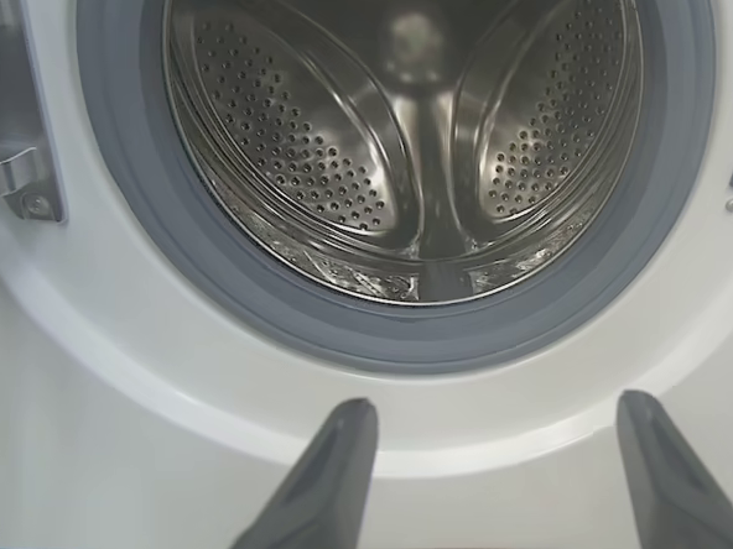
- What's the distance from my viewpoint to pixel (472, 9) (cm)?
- roughly 65.2 centimeters
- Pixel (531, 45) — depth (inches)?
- roughly 26.1 inches
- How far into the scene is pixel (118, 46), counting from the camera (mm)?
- roughly 348 millimeters
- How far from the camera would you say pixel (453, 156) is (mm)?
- roughly 715 millimeters
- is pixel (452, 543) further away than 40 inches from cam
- no
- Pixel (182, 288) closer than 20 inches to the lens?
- yes
